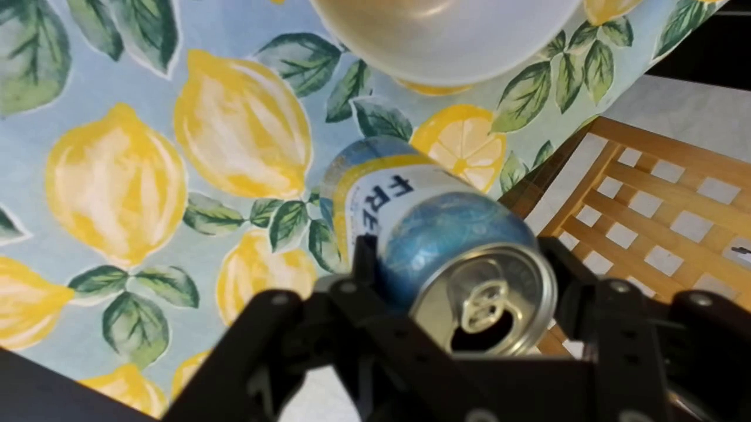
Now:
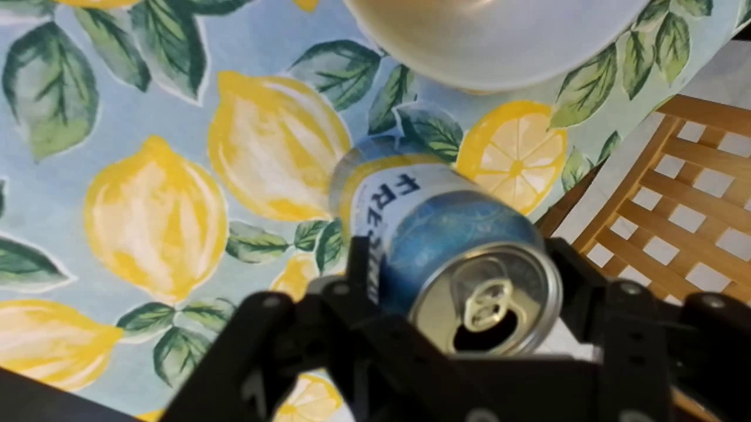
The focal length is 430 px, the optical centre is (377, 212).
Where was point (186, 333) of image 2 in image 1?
[138, 299]
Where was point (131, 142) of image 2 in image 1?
[99, 107]
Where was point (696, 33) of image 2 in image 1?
[619, 60]
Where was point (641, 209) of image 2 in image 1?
[583, 225]
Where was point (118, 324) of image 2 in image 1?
[70, 285]
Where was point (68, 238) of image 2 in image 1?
[27, 194]
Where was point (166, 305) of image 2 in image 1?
[119, 269]
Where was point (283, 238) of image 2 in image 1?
[239, 212]
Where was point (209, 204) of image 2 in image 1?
[170, 174]
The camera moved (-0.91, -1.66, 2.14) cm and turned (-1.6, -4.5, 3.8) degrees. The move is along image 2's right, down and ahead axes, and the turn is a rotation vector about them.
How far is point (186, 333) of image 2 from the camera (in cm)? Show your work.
Match in image 1: (138, 299)
Lens distortion: small
With the camera's turn undone = (138, 299) rotated by (1.6, 4.5, -3.8) degrees = (187, 297)
Shift in y = 297 - 333 = -36 px
Pixels from centre = 297 - 212 = 85 px
Depth = (focal length * move down - pixels from centre * move ahead) / shift = (430 * (-1.66) - 85 * 2.14) / (-36) = (-713.8 - 181.9) / (-36) = -895.7 / (-36) = 24.9 cm
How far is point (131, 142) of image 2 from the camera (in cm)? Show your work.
Match in image 1: (99, 107)
Lens distortion: small
With the camera's turn undone = (99, 107) rotated by (1.6, 4.5, -3.8) degrees = (137, 116)
Shift in y = 116 - 142 = -26 px
Pixels from centre = 116 - 212 = -96 px
Depth = (focal length * move down - pixels from centre * move ahead) / shift = (430 * (-1.66) - (-96) * 2.14) / (-26) = (-713.8 - (-205.44)) / (-26) = -508.36 / (-26) = 19.6 cm
